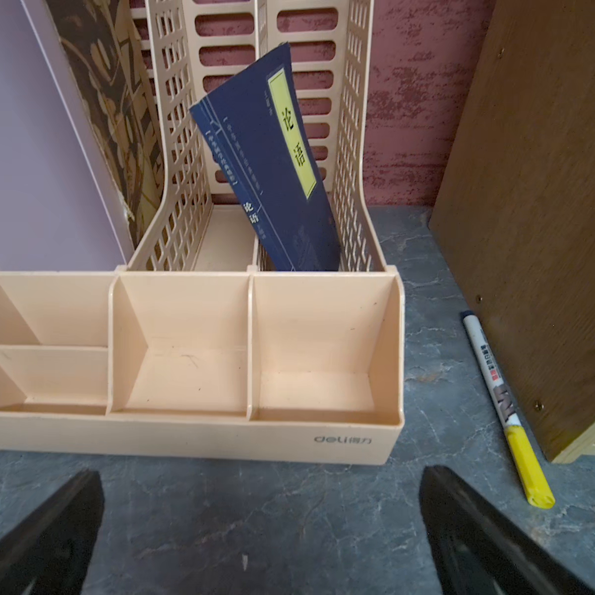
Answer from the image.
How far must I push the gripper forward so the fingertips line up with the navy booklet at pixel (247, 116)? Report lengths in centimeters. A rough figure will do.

18 centimeters.

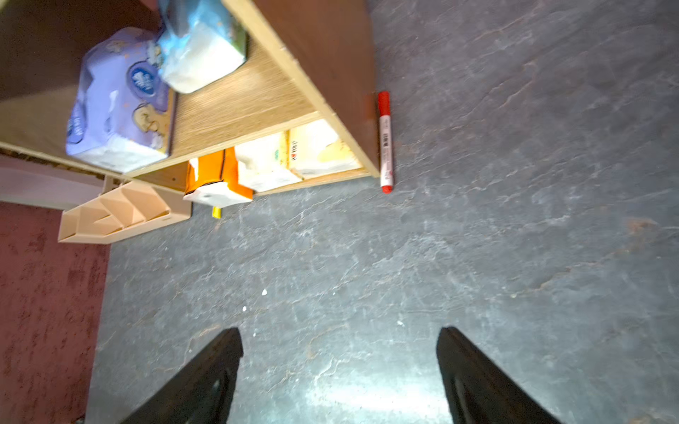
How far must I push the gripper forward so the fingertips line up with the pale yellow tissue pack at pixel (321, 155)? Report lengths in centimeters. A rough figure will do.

26 centimeters.

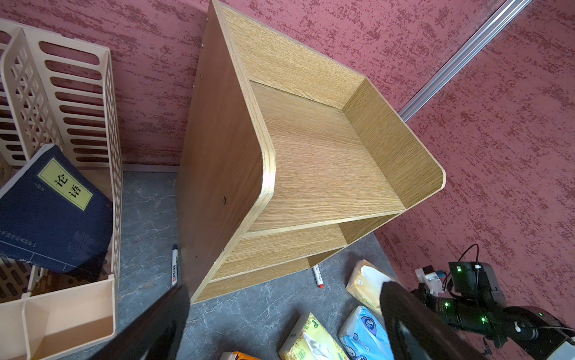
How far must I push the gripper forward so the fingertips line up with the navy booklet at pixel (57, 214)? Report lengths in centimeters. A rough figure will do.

18 centimeters.

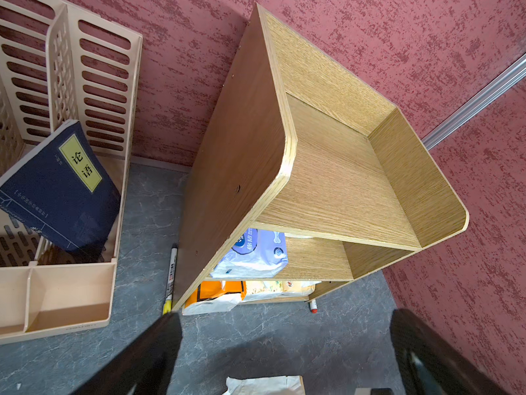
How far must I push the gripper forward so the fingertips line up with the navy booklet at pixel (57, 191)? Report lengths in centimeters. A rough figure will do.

21 centimeters.

